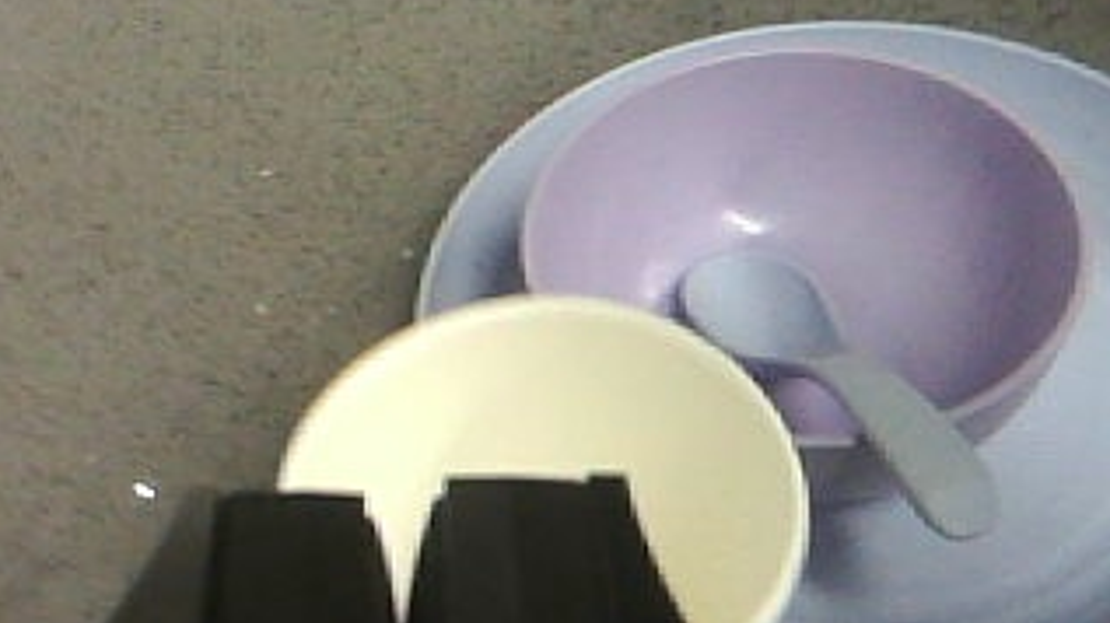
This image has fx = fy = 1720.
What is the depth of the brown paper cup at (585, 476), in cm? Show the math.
Real span ≈ 9.6 cm
Opposite edges: (297, 427), (807, 515)
Apparent span = √((807 - 297)² + (515 - 427)²) = 518 px
Distance = focal length × real span / apparent span = 1720 × 9.6 / 518 = 31.9 cm
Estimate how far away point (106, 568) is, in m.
0.46
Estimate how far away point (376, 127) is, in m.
0.57
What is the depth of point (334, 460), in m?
0.33
